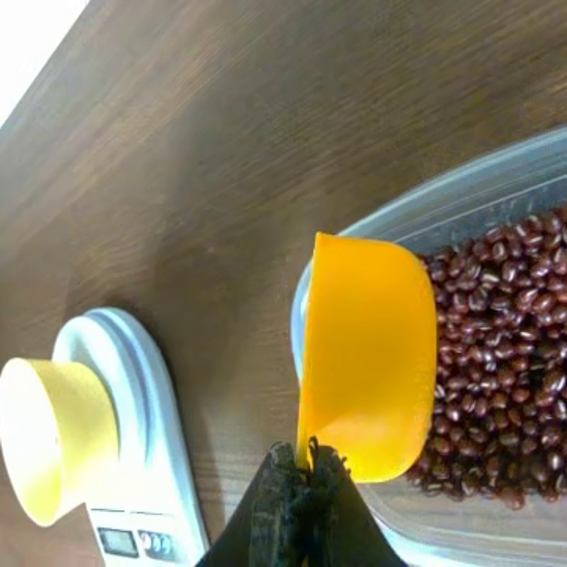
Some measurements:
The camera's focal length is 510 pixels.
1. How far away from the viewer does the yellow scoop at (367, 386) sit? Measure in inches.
Depth: 4.4 in.
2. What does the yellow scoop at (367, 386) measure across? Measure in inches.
roughly 1.2 in
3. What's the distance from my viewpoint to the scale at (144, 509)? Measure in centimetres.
Its depth is about 38.3 cm.
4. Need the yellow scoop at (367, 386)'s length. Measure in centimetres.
About 5.6 cm, I think.
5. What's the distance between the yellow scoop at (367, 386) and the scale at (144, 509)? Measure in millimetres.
Estimated: 339 mm.
